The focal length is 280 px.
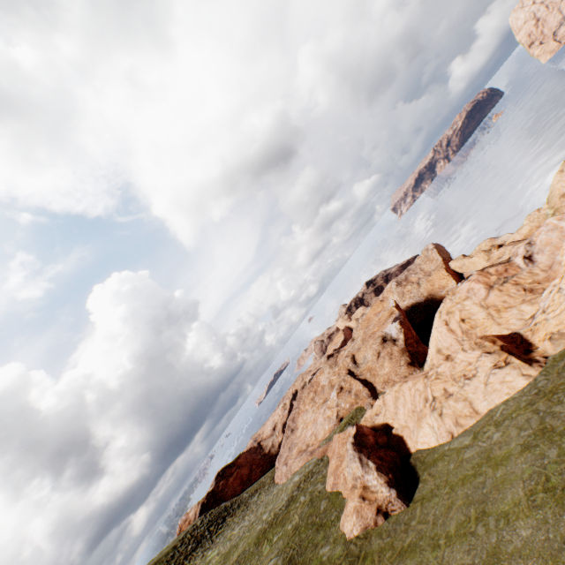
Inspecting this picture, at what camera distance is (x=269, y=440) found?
244 ft

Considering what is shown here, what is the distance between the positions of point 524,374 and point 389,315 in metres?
35.9

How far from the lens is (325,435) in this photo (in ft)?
134

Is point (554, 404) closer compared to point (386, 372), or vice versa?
point (554, 404)

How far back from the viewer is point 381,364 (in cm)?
4188

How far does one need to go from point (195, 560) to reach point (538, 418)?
151 ft

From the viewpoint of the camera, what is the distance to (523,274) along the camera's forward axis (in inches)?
944

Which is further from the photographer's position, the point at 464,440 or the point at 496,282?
the point at 496,282

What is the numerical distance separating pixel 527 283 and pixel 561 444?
17.1 meters

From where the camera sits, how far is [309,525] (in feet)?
72.7

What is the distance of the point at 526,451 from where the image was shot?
1166cm

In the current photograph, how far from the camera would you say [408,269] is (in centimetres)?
7550

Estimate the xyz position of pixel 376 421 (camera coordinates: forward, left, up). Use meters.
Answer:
(29.47, -9.81, -14.50)

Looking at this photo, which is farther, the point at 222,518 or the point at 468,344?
the point at 222,518

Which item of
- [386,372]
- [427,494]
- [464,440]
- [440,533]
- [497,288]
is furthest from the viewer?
[386,372]

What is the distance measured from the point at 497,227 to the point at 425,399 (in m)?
59.7

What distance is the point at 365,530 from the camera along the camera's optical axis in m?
17.1

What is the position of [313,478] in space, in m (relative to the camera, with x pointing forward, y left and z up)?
(30.28, -3.36, -20.96)

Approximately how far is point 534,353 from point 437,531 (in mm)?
11707

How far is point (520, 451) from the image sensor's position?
11977 millimetres

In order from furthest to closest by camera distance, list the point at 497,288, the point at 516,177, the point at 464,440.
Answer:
the point at 516,177, the point at 497,288, the point at 464,440

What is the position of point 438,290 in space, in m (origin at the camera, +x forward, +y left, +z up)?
(59.44, -32.78, -1.76)

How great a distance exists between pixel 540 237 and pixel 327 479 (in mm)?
29429
